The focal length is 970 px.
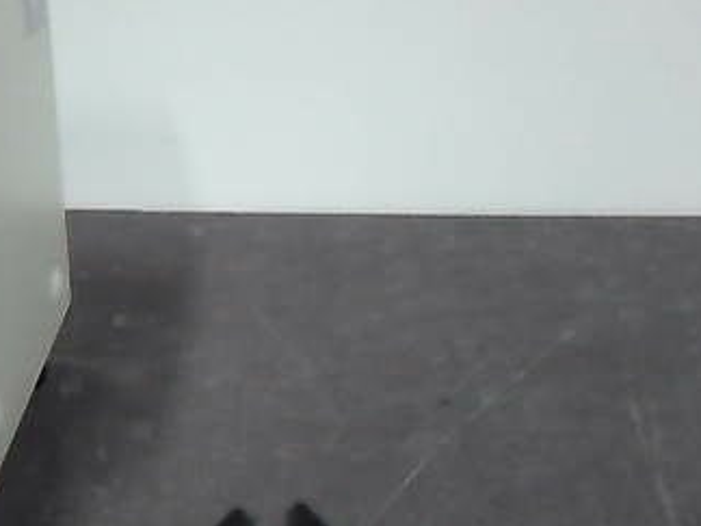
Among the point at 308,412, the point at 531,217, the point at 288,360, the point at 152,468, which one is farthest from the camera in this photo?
the point at 531,217

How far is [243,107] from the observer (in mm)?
706

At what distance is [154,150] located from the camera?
71.2 centimetres

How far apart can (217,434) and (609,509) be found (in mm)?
173

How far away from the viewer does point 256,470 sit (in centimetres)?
42.2

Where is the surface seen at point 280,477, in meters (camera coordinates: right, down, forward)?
(-0.030, 0.093, 0.418)

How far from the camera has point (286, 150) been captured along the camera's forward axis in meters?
0.722

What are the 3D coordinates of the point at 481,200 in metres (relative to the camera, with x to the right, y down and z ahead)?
(0.098, -0.047, 0.753)

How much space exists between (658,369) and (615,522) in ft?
0.500

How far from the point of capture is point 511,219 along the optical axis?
75.5cm

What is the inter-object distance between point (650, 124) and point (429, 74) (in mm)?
167

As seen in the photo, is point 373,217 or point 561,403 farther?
point 373,217

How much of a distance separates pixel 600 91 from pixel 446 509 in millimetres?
416

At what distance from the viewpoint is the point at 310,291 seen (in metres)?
0.607

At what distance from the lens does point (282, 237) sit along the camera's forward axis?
68.9 centimetres

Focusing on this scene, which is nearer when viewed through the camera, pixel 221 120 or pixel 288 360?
pixel 288 360

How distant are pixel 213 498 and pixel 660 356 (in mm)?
278

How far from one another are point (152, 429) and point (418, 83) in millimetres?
365

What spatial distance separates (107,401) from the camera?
1.529 ft

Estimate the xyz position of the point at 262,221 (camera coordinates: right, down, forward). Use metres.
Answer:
(-0.064, -0.030, 0.716)

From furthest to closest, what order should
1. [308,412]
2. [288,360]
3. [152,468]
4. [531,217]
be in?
[531,217] > [288,360] > [308,412] > [152,468]

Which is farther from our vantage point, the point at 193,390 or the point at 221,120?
the point at 221,120

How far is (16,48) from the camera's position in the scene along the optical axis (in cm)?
37.6
